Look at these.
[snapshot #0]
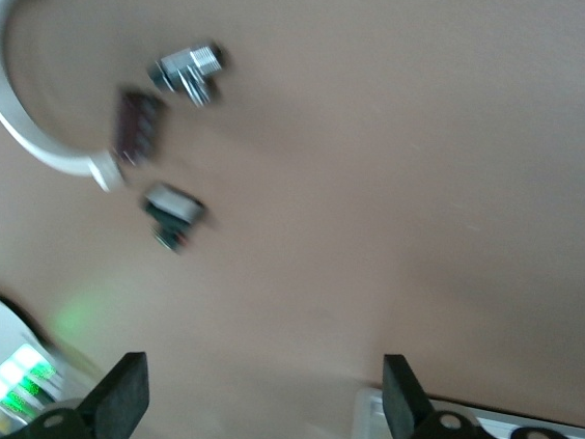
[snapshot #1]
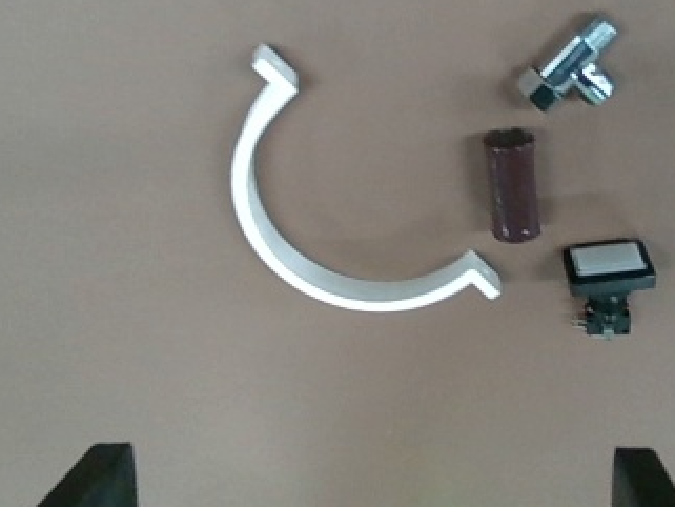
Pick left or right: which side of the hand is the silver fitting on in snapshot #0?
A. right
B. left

B.

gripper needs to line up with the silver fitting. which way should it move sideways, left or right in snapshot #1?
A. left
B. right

B.

